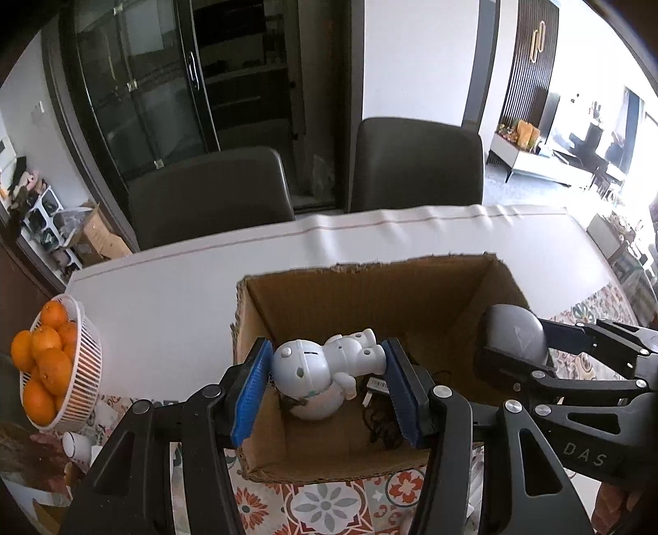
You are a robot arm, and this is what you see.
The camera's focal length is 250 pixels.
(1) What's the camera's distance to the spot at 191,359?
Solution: 0.301 metres.
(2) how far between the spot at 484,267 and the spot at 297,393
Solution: 0.203 metres.
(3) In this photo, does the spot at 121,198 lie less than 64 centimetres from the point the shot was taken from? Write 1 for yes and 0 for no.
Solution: 0
